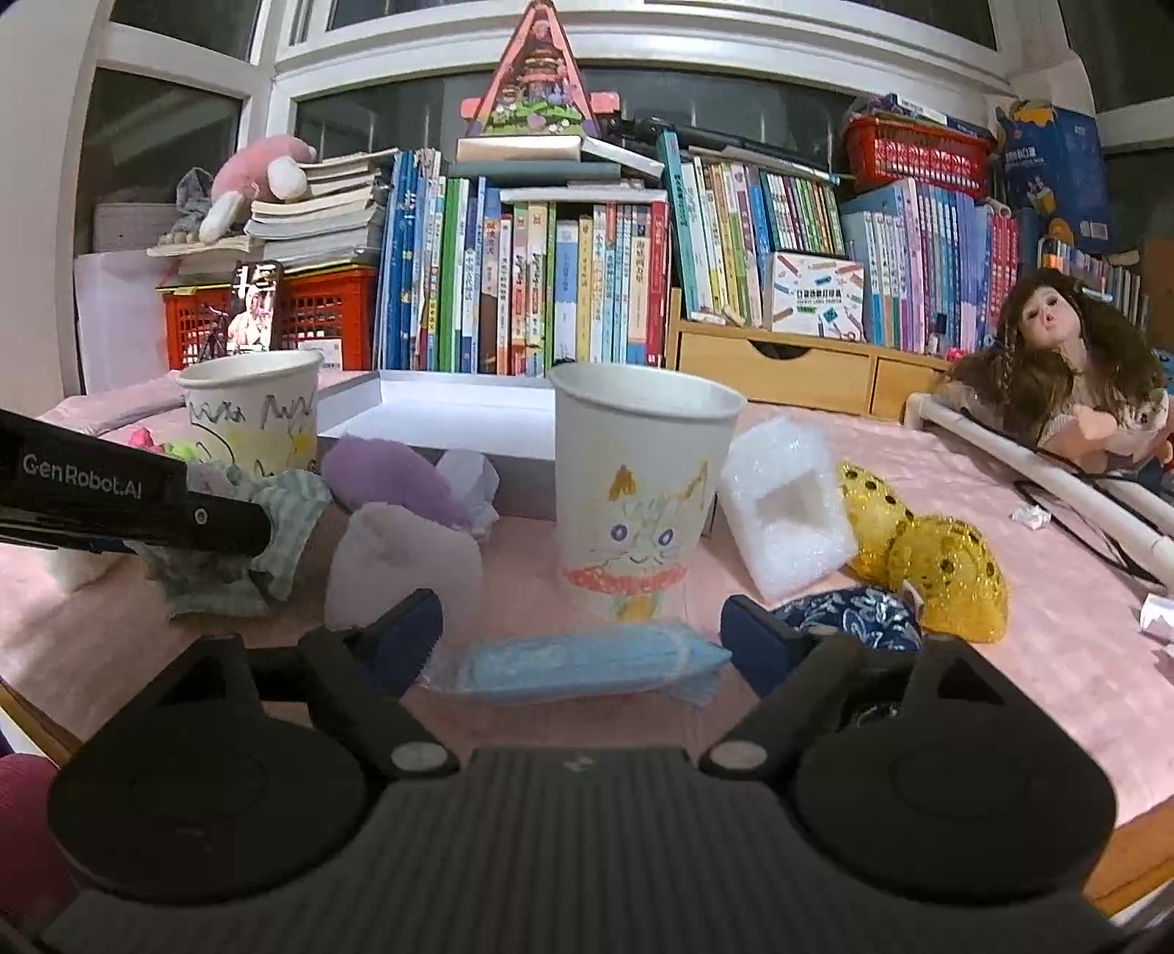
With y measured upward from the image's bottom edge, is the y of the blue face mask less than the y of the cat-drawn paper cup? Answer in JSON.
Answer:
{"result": "yes"}
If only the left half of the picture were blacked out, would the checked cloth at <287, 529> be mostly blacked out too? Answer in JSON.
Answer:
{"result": "yes"}
